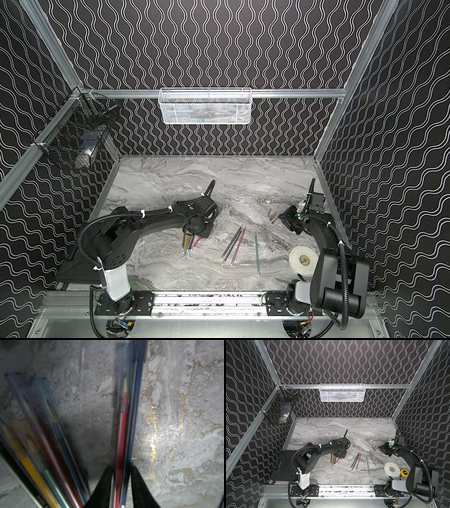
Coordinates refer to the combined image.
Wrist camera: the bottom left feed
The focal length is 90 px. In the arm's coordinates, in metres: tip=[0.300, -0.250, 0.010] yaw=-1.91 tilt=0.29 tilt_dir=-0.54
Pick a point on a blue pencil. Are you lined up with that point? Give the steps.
Blue pencil: at (135, 413)
Spot straight below the gripper: (121, 472)
Gap right in the image ≈ 0.012 m
Gap up in the image ≈ 0.057 m
Image right, in the arm's axes = (cos(yaw), sin(yaw)) = (cos(-1.91), sin(-1.91)) = (-0.333, -0.943)
Image up, in the arm's axes = (-sin(yaw), cos(yaw)) = (0.943, -0.333)
Move = gap right * image right + gap up * image up = 0.012 * (-0.333, -0.943) + 0.057 * (0.943, -0.333) = (0.050, -0.030) m
Goal = tip + move = (0.300, -0.250) + (0.050, -0.030) = (0.350, -0.280) m
Length of the move = sqrt(0.050^2 + (-0.030)^2) = 0.058 m
Lined up (within 0.02 m)? 0.058 >= 0.02, so no
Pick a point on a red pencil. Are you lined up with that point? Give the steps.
Red pencil: at (122, 421)
Spot straight below the gripper: (121, 472)
Gap right in the image ≈ 0.001 m
Gap up in the image ≈ 0.051 m
Image right, in the arm's axes = (cos(yaw), sin(yaw)) = (cos(-1.91), sin(-1.91)) = (-0.333, -0.943)
Image up, in the arm's axes = (-sin(yaw), cos(yaw)) = (0.943, -0.333)
Move = gap right * image right + gap up * image up = 0.001 * (-0.333, -0.943) + 0.051 * (0.943, -0.333) = (0.048, -0.018) m
Goal = tip + move = (0.300, -0.250) + (0.048, -0.018) = (0.348, -0.268) m
Length of the move = sqrt(0.048^2 + (-0.018)^2) = 0.051 m
Lined up (within 0.02 m)? 0.051 >= 0.02, so no
